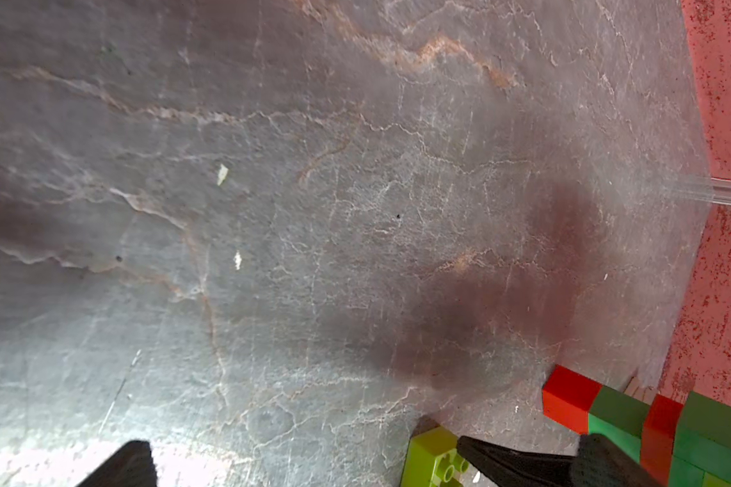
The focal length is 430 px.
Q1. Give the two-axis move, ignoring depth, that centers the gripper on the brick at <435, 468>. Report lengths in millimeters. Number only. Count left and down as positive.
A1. (-39, 136)

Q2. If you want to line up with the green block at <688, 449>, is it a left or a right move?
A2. right

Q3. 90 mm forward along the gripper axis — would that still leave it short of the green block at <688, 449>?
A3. yes

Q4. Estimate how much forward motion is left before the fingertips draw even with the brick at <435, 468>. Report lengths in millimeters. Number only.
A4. 90

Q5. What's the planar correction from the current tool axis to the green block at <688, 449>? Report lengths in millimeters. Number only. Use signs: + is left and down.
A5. (-219, 177)

